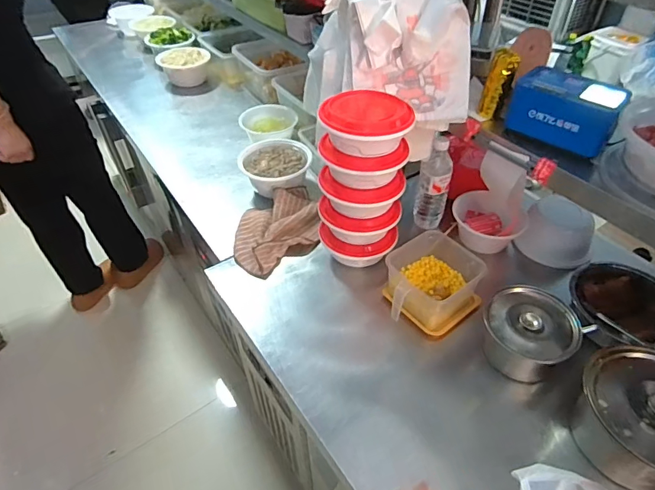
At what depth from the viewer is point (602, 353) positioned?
66.7 centimetres

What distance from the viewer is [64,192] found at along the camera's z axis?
1.74 m

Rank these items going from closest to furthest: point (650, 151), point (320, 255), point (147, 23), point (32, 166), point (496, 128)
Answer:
point (650, 151) → point (496, 128) → point (320, 255) → point (32, 166) → point (147, 23)

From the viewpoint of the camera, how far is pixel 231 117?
1.52 meters

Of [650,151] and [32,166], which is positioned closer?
[650,151]

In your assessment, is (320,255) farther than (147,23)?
No

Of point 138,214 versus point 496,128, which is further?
point 138,214

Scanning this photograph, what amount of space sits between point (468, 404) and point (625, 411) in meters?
0.23

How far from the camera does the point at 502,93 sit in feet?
2.61

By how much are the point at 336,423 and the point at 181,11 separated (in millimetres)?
2075

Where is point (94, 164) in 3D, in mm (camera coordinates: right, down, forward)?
(-888, -312, 1715)

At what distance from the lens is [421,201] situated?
1.00 metres

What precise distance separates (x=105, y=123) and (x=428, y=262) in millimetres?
1454

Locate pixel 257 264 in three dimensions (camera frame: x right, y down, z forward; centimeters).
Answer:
(-14.8, 4.2, 94.0)

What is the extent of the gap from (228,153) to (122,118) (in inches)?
18.52

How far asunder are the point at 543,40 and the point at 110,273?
192.1 cm

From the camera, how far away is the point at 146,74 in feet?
7.08

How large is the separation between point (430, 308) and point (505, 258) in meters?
0.32

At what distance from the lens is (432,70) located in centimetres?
80.0

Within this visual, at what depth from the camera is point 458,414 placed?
717 mm

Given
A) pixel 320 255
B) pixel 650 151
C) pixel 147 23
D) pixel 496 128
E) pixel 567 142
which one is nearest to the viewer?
pixel 650 151

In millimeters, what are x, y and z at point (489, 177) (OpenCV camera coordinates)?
(324, -135, 837)

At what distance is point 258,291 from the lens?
0.90 m
